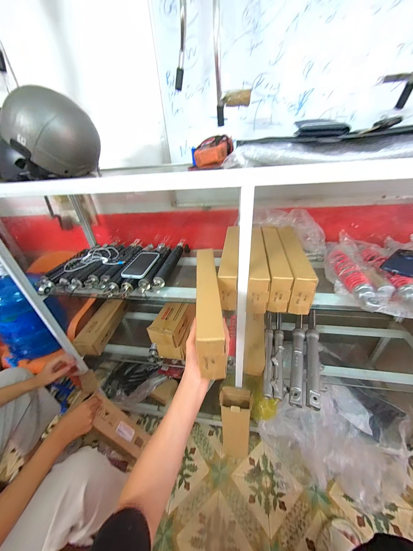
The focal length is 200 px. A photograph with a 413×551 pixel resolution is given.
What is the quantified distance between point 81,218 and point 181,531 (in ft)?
4.361

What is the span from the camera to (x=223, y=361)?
1.201ft

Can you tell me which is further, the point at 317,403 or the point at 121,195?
the point at 121,195

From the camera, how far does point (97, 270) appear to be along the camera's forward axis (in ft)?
2.437

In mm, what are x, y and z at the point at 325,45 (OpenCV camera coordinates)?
(351, -680, 579)

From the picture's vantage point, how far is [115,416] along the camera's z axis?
0.694 m

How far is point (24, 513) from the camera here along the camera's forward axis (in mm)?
435

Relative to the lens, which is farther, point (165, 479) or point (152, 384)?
point (152, 384)

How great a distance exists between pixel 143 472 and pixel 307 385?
578 millimetres

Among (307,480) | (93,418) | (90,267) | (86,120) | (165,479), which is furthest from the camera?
(307,480)

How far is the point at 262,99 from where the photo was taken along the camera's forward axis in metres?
0.661

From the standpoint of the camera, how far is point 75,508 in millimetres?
442

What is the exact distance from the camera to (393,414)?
765 millimetres

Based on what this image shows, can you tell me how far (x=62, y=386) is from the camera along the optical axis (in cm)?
123.8

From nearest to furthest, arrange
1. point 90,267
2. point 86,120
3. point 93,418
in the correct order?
point 86,120 < point 93,418 < point 90,267

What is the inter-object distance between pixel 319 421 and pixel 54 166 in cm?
126.1

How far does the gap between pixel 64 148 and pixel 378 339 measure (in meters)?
1.497

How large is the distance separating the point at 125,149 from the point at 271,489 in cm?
152.0

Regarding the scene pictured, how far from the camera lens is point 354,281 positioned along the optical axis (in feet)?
1.852

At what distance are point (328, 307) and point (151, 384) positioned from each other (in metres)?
0.911

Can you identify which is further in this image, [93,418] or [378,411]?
[378,411]

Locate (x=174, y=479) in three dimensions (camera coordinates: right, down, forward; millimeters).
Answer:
(-57, 367, 354)

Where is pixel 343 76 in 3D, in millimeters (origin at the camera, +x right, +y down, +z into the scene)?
(424, -616, 605)
